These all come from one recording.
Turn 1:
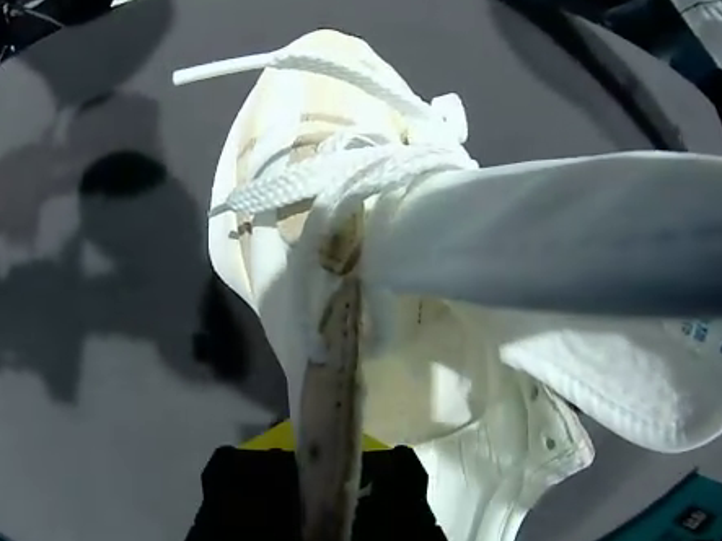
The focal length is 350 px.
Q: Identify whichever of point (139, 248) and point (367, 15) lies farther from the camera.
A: point (367, 15)
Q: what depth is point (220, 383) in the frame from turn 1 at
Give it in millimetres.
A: 196
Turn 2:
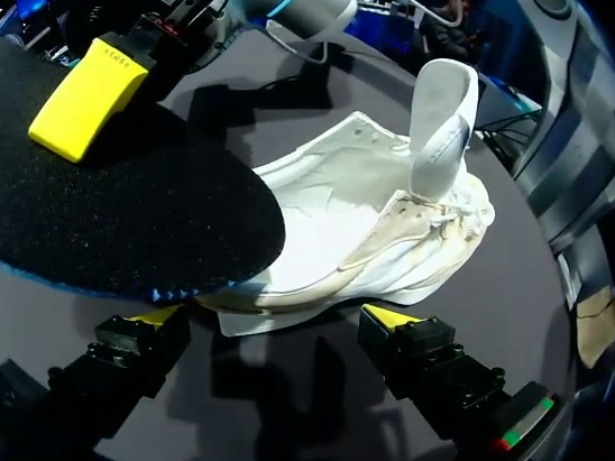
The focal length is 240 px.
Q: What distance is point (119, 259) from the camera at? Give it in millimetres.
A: 42
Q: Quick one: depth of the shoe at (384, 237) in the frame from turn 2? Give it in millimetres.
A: 109
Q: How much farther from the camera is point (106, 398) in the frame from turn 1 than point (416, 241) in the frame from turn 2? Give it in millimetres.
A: 58
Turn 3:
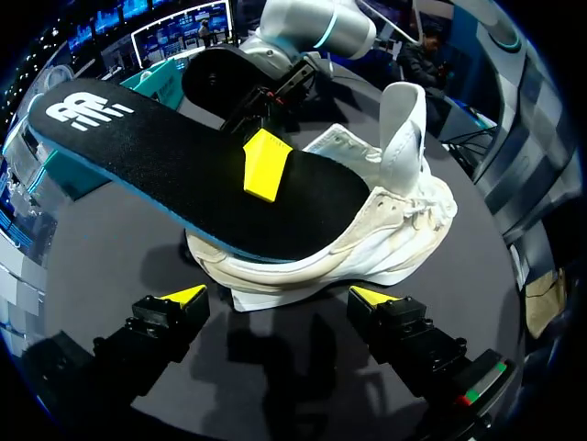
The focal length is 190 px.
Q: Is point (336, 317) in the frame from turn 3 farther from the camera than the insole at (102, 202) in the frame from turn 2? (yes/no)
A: yes
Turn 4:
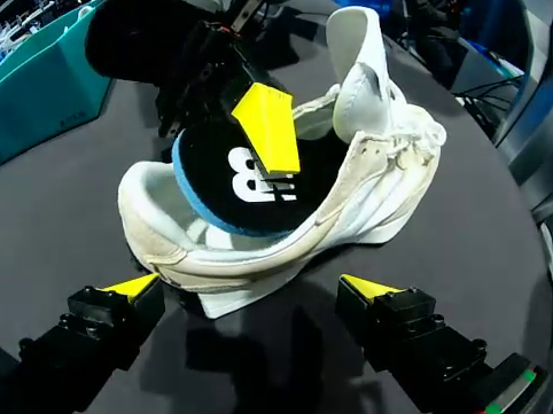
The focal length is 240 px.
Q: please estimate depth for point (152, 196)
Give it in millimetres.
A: 94
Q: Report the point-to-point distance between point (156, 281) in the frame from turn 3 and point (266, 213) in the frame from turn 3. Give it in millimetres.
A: 175
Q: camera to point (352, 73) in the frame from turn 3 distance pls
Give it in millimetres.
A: 558
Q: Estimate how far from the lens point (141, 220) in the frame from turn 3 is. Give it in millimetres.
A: 223
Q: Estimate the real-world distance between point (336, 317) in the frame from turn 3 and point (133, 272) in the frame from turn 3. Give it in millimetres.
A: 245
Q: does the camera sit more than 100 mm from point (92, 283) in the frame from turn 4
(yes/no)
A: yes
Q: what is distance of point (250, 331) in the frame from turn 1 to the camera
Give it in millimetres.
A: 202
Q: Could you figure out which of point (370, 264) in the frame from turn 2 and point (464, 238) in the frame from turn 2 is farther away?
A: point (464, 238) in the frame from turn 2
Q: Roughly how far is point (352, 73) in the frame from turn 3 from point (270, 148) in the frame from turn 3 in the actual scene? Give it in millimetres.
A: 736
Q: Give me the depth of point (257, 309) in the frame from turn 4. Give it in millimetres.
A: 174
